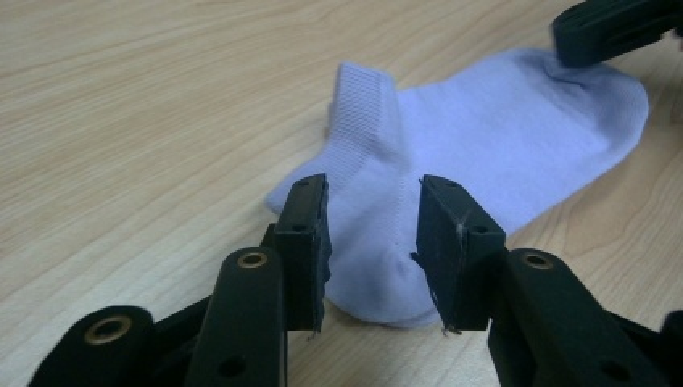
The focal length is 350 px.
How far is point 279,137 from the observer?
6.22 inches

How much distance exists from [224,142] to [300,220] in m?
0.093

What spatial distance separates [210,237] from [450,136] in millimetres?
115

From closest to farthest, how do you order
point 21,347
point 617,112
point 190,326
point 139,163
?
point 190,326 < point 21,347 < point 139,163 < point 617,112

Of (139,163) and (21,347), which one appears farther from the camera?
(139,163)

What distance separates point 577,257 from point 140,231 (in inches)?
6.89

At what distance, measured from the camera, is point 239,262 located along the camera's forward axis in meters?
0.070

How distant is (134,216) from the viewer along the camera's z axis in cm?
13.1

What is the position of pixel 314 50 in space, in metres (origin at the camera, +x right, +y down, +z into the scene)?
(-0.015, -0.078, 0.191)

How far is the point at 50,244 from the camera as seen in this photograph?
0.402 feet

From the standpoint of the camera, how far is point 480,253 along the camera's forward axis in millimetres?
72

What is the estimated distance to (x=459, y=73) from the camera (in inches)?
7.52

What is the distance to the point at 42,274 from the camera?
117mm

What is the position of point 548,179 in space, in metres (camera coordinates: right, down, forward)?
(0.093, -0.006, 0.157)

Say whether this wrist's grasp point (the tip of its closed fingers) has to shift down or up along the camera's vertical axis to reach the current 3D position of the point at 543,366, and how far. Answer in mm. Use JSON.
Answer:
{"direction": "down", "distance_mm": 19}

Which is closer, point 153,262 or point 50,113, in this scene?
point 153,262

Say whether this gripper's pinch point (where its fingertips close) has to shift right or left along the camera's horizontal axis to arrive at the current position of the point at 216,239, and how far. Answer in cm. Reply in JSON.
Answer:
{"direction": "left", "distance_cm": 5.6}

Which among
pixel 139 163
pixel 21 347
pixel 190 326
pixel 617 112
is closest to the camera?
pixel 190 326

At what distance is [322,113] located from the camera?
0.169 m

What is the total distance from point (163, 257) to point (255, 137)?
0.062m

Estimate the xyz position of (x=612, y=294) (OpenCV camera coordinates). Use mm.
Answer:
(109, 40, 140)

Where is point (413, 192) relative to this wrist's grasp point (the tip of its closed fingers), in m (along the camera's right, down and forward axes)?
(0.019, -0.008, 0.025)

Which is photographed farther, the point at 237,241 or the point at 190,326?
the point at 237,241

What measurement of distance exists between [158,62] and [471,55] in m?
0.172

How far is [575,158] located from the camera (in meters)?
0.164

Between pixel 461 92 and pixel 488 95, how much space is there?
0.046 ft

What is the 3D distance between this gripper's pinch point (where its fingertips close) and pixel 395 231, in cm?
1.5
